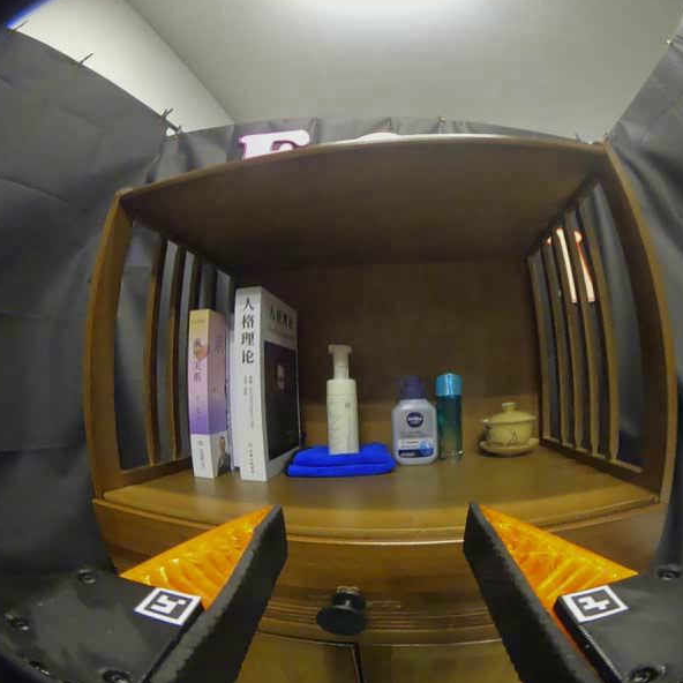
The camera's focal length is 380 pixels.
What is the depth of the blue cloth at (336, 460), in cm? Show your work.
True size ≈ 12.8 cm
Opposite edges: (290, 463), (392, 457)
Size in the image = sqrt((392 - 290)^2 + (463 - 457)^2) = 102 px
Distance from the camera = focal length * true size / size in the image = 380 * 12.8 / 102 = 47.7 cm
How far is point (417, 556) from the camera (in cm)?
25.2
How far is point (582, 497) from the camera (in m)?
0.297
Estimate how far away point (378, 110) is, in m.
2.241
